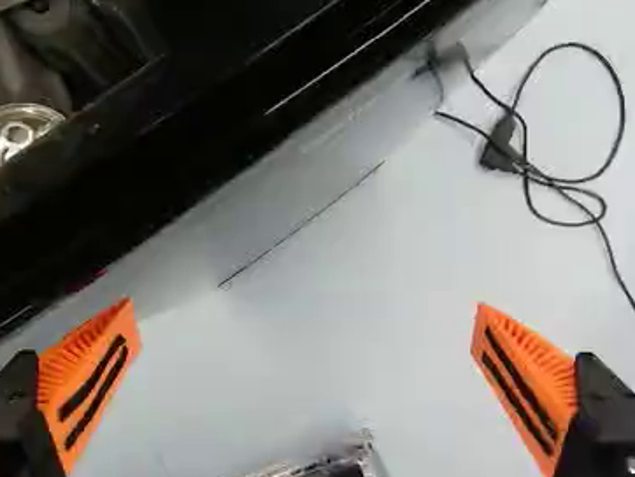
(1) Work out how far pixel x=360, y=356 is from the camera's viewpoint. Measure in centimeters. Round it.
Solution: 92
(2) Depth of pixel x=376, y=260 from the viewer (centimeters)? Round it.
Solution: 93
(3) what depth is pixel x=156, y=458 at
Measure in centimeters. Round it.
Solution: 86
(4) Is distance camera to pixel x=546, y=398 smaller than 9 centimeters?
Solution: Nope
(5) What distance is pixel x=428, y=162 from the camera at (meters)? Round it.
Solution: 0.96
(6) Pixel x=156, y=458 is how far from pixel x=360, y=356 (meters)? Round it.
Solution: 0.47
